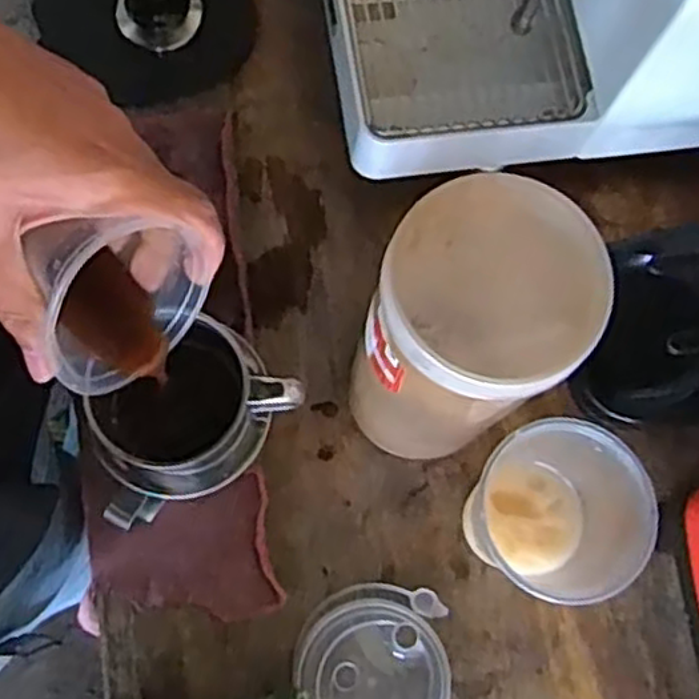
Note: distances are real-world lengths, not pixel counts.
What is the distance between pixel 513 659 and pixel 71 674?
0.873 m

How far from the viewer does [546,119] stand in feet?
1.702

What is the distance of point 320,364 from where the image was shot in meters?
0.538

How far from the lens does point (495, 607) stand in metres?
0.511

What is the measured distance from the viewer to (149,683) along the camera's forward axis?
1.573ft

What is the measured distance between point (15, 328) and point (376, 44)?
34.1 centimetres

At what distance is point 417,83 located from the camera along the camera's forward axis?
1.778 feet

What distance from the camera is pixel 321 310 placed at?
547 mm

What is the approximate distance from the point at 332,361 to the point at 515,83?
8.18 inches

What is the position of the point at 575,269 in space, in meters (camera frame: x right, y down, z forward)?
(0.099, -0.035, 0.377)

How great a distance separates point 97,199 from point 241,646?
0.967ft

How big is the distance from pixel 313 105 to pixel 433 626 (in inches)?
13.68

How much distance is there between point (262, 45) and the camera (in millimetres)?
593

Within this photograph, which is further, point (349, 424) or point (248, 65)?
point (248, 65)

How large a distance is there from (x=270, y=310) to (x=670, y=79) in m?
0.267

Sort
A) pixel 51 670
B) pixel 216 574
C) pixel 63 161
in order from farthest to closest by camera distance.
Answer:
pixel 51 670, pixel 216 574, pixel 63 161

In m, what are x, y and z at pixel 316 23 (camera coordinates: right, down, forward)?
(-0.024, -0.229, 0.607)

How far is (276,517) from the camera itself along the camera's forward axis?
1.690 feet

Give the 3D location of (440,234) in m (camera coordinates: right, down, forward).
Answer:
(0.036, -0.045, 0.342)

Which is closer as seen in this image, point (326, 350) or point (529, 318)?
point (529, 318)

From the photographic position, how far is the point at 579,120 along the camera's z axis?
1.696ft

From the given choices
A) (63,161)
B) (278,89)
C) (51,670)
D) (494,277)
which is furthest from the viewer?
(51,670)

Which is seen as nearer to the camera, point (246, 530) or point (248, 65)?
point (246, 530)
